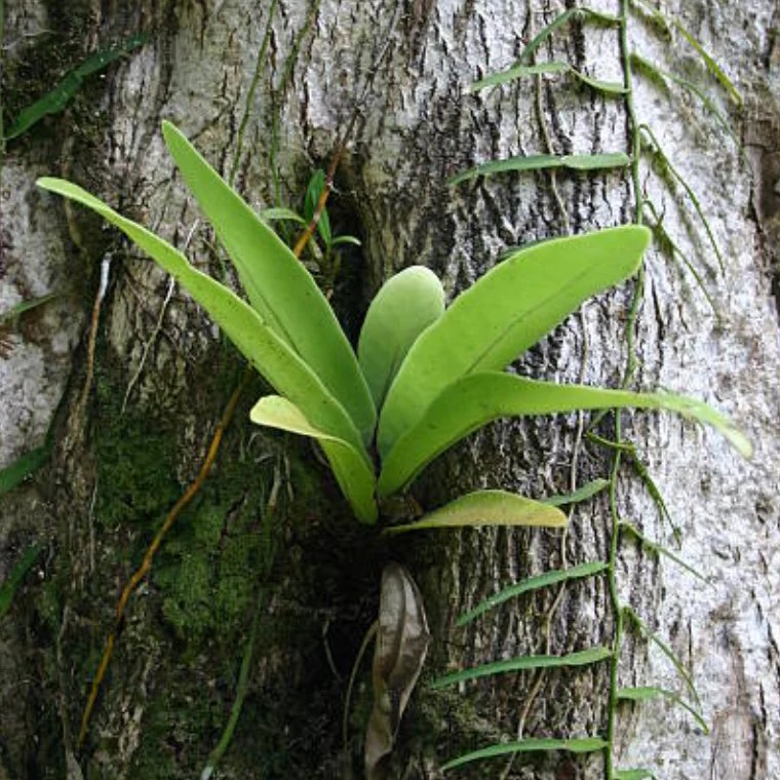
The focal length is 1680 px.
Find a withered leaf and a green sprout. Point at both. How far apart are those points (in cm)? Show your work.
Withered leaf: at (394, 664), depth: about 88.8 cm
Green sprout: at (397, 348), depth: about 90.9 cm
Gap across the image: about 16.8 cm
Depth gap = 90.9 - 88.8 = 2.1 cm
Total distance = sqrt(gap across the image^2 + depth gap^2) = sqrt(16.8^2 + 2.1^2) = 16.9 cm
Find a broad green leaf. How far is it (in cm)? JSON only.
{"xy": [519, 401], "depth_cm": 82.0}
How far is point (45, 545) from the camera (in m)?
1.015
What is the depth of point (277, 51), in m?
1.014
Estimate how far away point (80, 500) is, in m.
0.991
